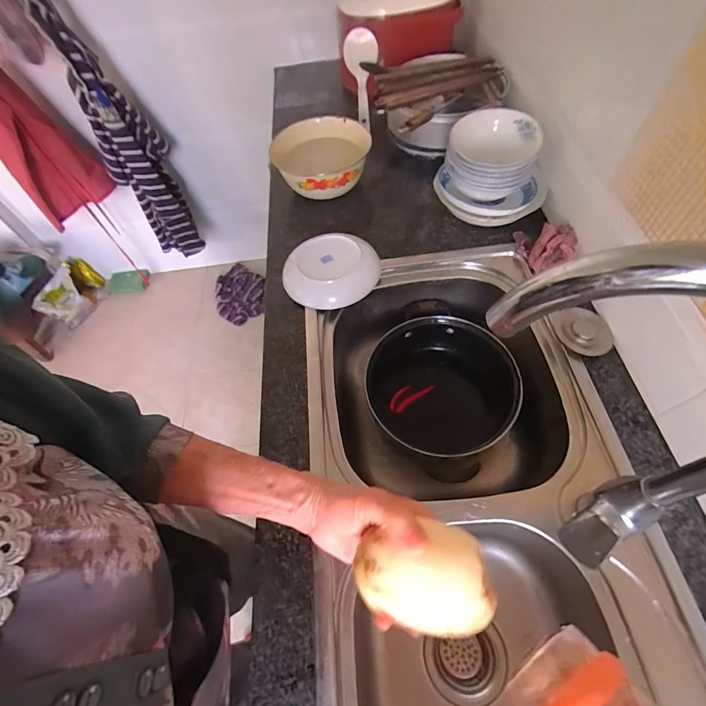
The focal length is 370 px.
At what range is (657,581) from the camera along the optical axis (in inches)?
15.90

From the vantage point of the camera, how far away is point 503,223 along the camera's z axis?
0.679 m

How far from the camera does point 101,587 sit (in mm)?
194

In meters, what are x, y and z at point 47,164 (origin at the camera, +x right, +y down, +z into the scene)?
(-0.918, -0.566, 1.121)

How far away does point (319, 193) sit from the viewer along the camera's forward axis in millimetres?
759

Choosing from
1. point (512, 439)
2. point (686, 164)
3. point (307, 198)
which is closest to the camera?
point (686, 164)

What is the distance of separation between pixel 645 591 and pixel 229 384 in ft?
4.325

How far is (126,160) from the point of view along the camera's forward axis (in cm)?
114.9

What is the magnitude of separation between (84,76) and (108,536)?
4.082 ft

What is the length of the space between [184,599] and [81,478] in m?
0.164

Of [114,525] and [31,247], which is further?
[31,247]

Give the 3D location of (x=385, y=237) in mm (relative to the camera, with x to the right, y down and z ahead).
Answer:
(65, -232, 751)

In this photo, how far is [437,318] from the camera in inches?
27.20

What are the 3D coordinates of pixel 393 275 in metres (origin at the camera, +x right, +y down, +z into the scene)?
(0.073, -0.142, 0.682)

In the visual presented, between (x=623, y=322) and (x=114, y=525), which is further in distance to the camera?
(x=623, y=322)

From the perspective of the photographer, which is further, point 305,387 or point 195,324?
point 195,324

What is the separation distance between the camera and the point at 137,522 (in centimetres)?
22.3

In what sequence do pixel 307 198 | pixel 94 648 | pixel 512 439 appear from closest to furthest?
pixel 94 648 < pixel 512 439 < pixel 307 198

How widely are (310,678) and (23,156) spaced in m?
1.481

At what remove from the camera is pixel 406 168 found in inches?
32.07

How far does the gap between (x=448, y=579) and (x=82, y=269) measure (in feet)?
6.235

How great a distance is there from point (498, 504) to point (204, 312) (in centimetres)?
142.3

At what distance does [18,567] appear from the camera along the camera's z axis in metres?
0.162
